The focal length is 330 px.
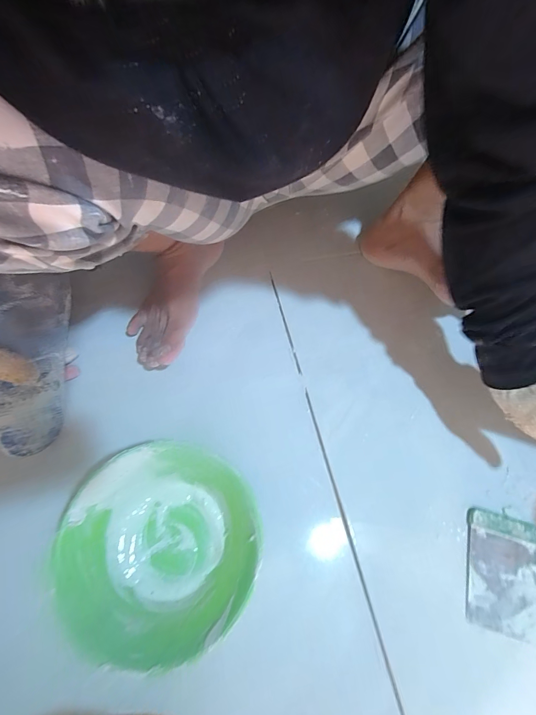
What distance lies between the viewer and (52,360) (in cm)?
36.2

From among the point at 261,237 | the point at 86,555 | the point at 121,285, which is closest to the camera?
the point at 86,555

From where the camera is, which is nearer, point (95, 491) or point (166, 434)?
point (95, 491)

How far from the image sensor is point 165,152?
0.526 ft

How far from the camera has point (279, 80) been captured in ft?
0.49

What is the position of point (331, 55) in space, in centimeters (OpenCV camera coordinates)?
(2.9, -13.8, 15.2)

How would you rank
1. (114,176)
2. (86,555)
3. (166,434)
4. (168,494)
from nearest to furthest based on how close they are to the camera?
(114,176) < (86,555) < (168,494) < (166,434)

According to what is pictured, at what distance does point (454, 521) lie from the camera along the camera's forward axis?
37.2cm

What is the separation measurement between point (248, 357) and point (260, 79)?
1.050ft

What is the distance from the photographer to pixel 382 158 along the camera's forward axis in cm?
35.3

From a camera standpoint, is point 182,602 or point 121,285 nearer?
point 182,602

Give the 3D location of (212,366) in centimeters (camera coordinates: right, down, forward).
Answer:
(-7.3, 1.2, 43.8)

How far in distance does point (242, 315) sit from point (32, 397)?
25.4 centimetres

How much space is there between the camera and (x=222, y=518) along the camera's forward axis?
34.1 cm

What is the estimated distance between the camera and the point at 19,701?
0.34 metres

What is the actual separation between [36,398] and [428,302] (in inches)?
19.65

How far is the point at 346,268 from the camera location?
0.51 meters

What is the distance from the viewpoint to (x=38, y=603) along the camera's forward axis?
390mm

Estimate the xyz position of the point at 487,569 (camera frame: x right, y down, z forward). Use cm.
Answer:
(23.2, 22.4, 34.9)

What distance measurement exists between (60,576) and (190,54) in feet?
1.17

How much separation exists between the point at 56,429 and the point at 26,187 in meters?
0.28

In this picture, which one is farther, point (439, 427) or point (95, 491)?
point (439, 427)

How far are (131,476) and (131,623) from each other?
0.391ft
